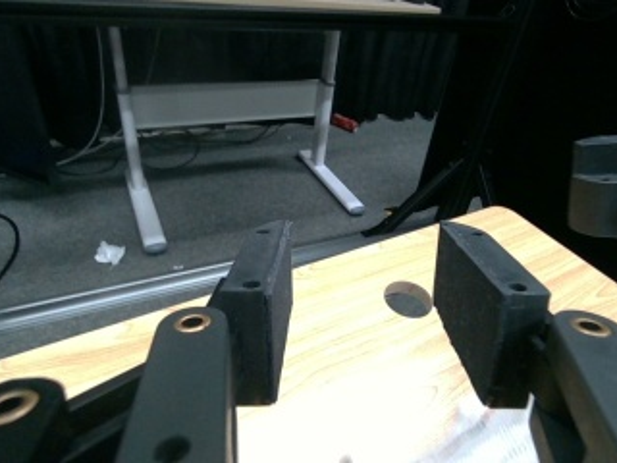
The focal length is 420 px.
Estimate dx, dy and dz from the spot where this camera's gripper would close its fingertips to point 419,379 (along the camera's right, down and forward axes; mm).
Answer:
(80, 118, 238)

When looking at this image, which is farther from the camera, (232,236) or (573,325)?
(232,236)

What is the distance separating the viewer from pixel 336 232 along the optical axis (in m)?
1.53

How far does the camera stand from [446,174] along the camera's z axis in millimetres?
1442

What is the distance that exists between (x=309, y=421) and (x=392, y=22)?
3.340ft

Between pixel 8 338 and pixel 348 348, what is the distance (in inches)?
40.96

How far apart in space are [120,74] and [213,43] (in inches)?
22.15

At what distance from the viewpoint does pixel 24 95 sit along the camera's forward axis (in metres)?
1.18

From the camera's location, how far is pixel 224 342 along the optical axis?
64 mm

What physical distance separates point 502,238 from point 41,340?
3.556 ft

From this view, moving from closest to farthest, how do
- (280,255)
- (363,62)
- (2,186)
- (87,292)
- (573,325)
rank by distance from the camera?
(573,325)
(280,255)
(87,292)
(2,186)
(363,62)

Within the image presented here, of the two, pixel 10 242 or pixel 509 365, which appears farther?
pixel 10 242

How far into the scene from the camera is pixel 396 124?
242.4 centimetres

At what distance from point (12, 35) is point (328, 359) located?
4.038 ft

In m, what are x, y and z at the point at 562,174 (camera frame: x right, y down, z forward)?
(0.779, -0.175, 1.250)

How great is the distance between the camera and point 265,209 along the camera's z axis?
1.60 metres

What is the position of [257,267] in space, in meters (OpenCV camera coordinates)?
(-0.010, 0.007, 0.084)

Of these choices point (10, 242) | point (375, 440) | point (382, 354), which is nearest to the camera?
point (375, 440)

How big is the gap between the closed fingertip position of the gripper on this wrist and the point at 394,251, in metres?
0.38

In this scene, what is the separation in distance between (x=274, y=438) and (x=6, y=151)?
57.05 inches

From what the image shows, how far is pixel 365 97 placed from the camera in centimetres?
226.8

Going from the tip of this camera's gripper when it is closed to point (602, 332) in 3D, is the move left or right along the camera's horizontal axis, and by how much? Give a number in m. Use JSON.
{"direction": "right", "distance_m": 0.032}

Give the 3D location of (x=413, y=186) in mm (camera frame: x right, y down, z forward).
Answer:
(479, -206, 1889)

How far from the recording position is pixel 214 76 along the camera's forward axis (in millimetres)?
1826

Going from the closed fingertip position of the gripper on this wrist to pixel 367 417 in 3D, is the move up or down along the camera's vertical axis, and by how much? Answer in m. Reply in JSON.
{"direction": "down", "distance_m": 0.136}

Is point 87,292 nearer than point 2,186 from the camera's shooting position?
Yes

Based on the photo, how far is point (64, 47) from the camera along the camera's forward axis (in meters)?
1.54
